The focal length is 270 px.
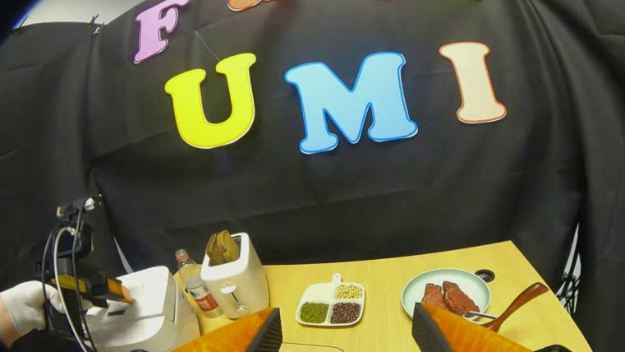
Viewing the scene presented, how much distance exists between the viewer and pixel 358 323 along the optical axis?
1.544ft

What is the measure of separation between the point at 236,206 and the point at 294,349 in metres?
0.544

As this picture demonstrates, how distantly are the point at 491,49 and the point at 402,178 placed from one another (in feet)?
1.923

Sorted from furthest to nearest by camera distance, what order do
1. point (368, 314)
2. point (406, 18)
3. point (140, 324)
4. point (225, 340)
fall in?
point (406, 18) → point (368, 314) → point (140, 324) → point (225, 340)

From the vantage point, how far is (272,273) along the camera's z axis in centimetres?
74.7

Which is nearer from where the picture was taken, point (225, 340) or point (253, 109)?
point (225, 340)

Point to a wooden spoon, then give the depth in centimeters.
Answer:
[514, 303], 26.7 centimeters

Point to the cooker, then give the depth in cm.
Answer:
(149, 310), 38.1 cm

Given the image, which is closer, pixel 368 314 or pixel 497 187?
pixel 368 314

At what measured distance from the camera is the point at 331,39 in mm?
694

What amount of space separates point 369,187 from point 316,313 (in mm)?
427

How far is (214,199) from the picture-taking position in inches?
32.87

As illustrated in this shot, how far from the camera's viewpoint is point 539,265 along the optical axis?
2.084ft

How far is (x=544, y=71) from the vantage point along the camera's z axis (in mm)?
572

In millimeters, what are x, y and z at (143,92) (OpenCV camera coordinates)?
(-634, -364, 791)

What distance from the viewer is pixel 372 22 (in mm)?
669

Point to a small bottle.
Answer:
(195,292)

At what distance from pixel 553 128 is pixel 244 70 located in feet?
3.320

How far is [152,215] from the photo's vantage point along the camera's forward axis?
87.1 cm

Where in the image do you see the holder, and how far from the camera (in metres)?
(477, 317), 0.370 metres

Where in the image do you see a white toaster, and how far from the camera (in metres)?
(235,277), 0.513 metres

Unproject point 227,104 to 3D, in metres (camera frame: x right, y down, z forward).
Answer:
(-0.265, -0.252, 0.770)
